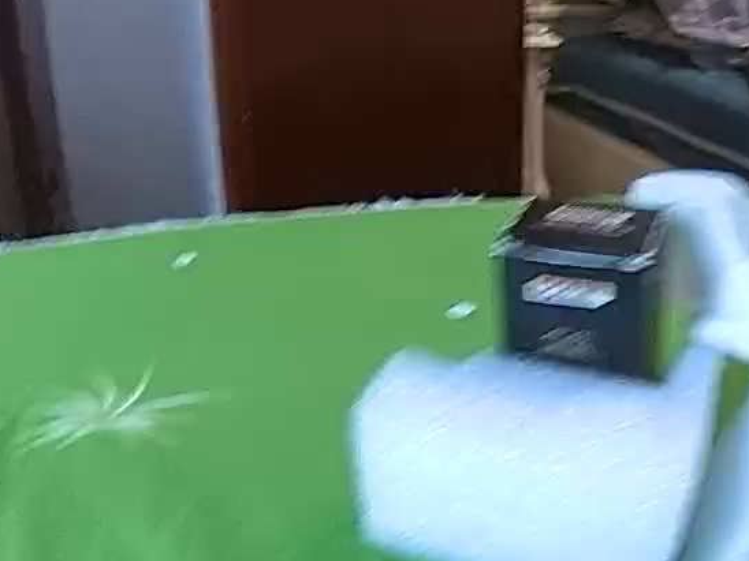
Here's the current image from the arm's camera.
After the wrist spins the camera 180 degrees about its viewing axis, where does the white foam block seen at x=521, y=472 appear, right or left?
A. right
B. left
B
For a grab at the centre of this view, which way would the grab be too far relative to the green cloth seen at x=126, y=423, left or right?
A. right
B. left
A
